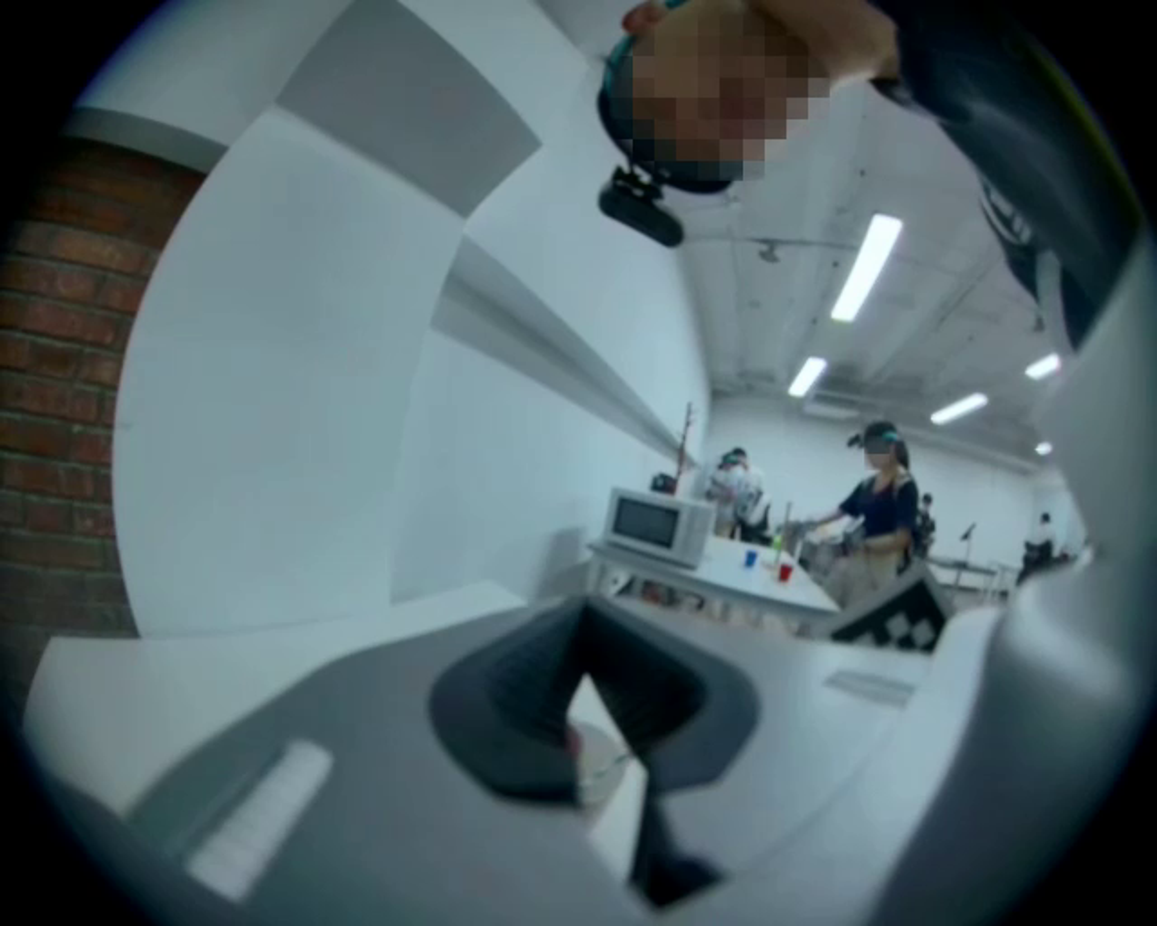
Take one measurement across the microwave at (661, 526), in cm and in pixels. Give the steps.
Physical size ≈ 40.4 cm
Edge pixels: (607, 514), (708, 537)
Size in the image = √((708 − 607)² + (537 − 514)²) = 104 px
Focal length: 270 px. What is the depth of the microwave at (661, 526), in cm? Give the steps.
Depth = focal length × physical size / size in the image = 270 × 40.4 / 104 = 104.9 cm
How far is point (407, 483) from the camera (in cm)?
56.3
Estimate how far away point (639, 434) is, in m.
1.891
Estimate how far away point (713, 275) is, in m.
2.150
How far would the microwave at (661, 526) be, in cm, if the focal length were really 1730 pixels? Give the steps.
Depth = focal length × physical size / size in the image = 1730 × 40.4 / 104 = 672.0 cm
